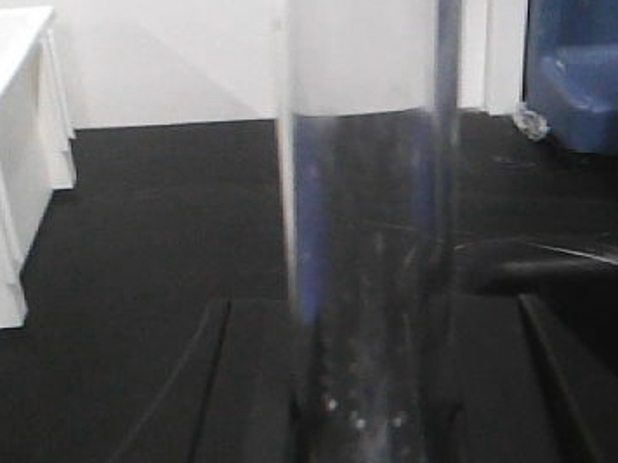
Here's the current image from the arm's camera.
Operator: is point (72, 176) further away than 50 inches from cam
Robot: nope
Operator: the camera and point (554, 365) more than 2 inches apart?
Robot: yep
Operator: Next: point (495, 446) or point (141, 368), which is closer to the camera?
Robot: point (495, 446)
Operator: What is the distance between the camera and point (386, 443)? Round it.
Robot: 4 inches
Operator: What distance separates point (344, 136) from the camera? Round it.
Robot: 3 inches
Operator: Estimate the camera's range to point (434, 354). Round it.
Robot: 4 inches
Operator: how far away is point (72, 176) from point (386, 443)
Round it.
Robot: 19 inches
